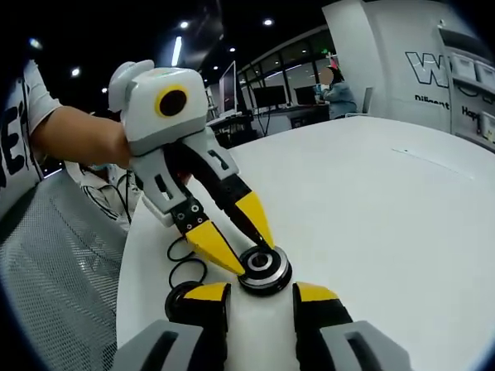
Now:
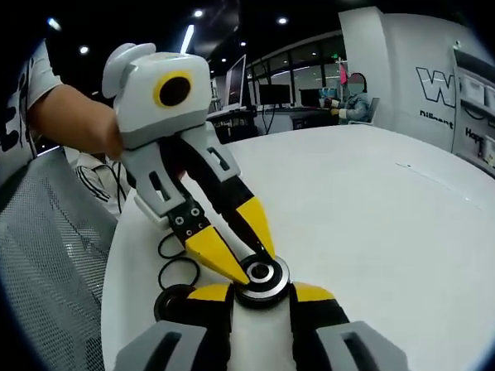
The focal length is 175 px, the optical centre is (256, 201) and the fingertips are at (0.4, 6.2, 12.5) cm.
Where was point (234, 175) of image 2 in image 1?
[233, 174]
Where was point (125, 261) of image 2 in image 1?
[138, 266]
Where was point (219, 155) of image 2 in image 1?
[219, 156]
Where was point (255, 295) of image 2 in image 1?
[255, 283]
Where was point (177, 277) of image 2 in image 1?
[186, 275]
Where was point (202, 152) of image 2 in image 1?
[203, 155]
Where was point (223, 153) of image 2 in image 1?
[222, 154]
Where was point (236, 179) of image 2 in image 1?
[235, 177]
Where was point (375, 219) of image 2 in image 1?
[372, 205]
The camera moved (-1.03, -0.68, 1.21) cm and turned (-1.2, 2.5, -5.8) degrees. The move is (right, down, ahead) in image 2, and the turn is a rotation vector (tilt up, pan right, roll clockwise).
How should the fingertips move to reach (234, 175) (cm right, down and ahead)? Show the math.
In image 1: (233, 174)
Lens distortion: small
With the camera's turn undone = (233, 174) rotated by (1.2, -2.5, 5.8) degrees = (228, 167)
Shift in y = 167 − 175 = -8 px, too small to triangulate
Depth ≈ 13.2 cm
Right of the camera = (x − centre x) × depth ÷ focal length = (234 − 256) × 13.2 ÷ 175 = -1.7 cm
Down from the camera = (y − centre y) × depth ÷ focal length = (175 − 201) × 13.2 ÷ 175 = -2.0 cm
Offset = (right, down, depth) − fingertips = (-1.7, -2.0, 13.2) − (0.4, 6.2, 12.5) = (-2.1, -8.2, 0.7) cm
Would the fingertips close on that exact spot? no
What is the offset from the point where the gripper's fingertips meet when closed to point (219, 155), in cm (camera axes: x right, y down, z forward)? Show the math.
In image 1: (219, 156)
Lens distortion: small
With the camera's turn undone = (219, 156) rotated by (1.2, -2.5, 5.8) degrees = (216, 148)
Shift in y = 148 − 155 = -7 px, too small to triangulate
Depth ≈ 13.6 cm
Right of the camera ≈ -3.0 cm
Down from the camera ≈ -3.7 cm
Offset = (right, down, depth) − fingertips = (-3.0, -3.7, 13.6) − (0.4, 6.2, 12.5) = (-3.4, -9.9, 1.1) cm
Would the fingertips close on that exact spot? no
